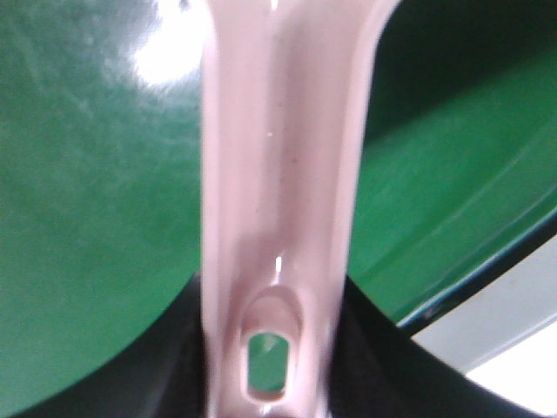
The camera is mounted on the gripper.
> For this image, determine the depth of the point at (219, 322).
Close to 0.091 m.
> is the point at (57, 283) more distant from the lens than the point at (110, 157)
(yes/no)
yes
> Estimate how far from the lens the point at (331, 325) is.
Approximately 0.089 m.
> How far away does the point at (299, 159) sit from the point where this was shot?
It's about 0.102 m away.
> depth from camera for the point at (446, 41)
The camera is 0.144 m from the point at (446, 41).
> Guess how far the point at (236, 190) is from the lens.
Roughly 0.102 m from the viewpoint.
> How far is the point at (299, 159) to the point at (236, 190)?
Around 0.017 m, point to point.
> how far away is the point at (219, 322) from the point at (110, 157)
~0.112 m
